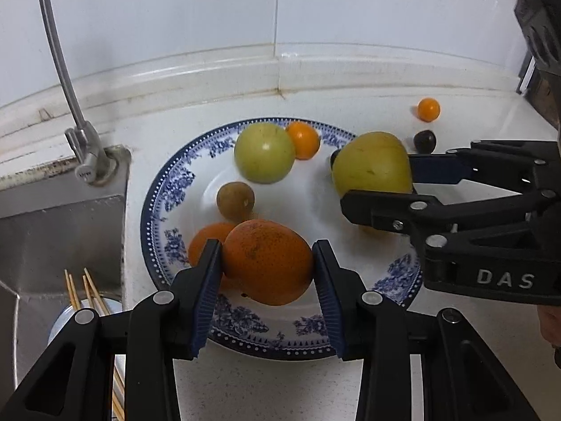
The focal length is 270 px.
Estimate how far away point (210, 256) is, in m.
0.099
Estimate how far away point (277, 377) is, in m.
0.124
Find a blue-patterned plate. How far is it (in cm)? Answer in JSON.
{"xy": [179, 205], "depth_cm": 20.0}
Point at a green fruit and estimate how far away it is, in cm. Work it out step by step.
Location: (264, 152)
Endpoints: (264, 122), (264, 183)
Span in the image = 183 - 122 = 61 px
Physical span ≈ 4.7 cm
Distance = focal length · physical span / span in the image = 270 · 4.7 / 61 = 20.8 cm
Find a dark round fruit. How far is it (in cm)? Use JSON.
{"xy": [425, 140], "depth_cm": 25.5}
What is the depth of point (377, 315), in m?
0.066
